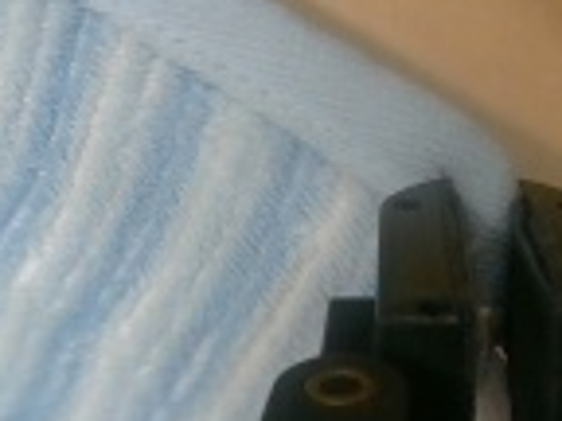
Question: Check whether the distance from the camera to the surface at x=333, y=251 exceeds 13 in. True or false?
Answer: False

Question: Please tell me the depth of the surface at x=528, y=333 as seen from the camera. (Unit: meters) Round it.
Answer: 0.09 m or so.

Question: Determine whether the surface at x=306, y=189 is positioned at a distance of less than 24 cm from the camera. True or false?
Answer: True

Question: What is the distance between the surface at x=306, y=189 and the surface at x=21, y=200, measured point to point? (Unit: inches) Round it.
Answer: Straight line: 2 in.

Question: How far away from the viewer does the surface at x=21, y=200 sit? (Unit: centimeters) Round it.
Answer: About 16 cm from the camera.

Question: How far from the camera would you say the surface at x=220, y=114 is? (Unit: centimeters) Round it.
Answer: Somewhere near 15 cm.

